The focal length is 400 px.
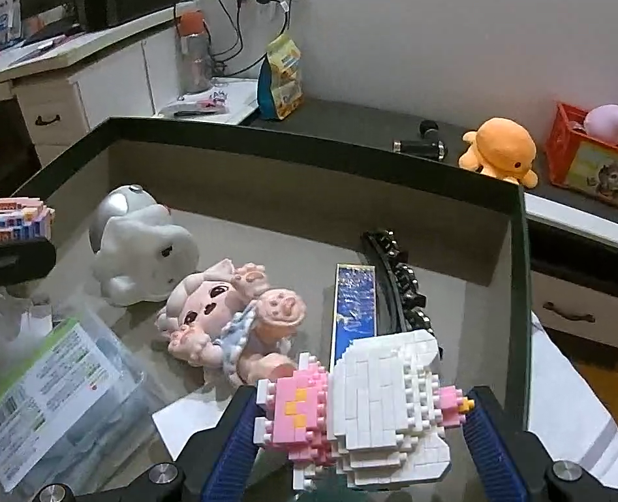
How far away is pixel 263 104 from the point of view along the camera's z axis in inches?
40.86

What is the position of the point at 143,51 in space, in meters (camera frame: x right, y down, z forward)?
(-0.465, -0.550, 0.940)

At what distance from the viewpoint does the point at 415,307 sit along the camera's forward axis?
177mm

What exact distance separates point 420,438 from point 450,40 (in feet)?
3.547

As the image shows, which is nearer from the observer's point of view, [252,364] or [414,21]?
[252,364]

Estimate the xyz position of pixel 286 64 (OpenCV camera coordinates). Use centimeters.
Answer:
(-7.1, -50.3, 100.7)

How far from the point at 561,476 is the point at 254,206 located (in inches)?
8.53

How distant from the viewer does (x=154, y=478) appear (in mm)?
70

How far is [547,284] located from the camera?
2.680 ft

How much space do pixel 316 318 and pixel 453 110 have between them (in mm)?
1032

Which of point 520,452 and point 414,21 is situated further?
point 414,21

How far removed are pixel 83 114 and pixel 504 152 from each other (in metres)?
0.971

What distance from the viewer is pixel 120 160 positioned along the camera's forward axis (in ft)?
0.880

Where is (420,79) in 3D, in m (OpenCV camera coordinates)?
(0.295, -0.485, 1.023)

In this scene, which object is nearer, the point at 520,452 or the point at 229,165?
the point at 520,452

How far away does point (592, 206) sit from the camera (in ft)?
2.570

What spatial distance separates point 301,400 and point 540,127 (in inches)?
44.85

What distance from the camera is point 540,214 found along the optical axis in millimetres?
756

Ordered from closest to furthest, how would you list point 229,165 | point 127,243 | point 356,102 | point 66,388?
1. point 66,388
2. point 127,243
3. point 229,165
4. point 356,102

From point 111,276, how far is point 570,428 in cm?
22.4

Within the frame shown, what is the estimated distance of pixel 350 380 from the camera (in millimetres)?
97

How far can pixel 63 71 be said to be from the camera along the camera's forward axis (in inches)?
29.75

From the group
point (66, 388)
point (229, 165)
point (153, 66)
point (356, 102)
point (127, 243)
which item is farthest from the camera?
point (356, 102)
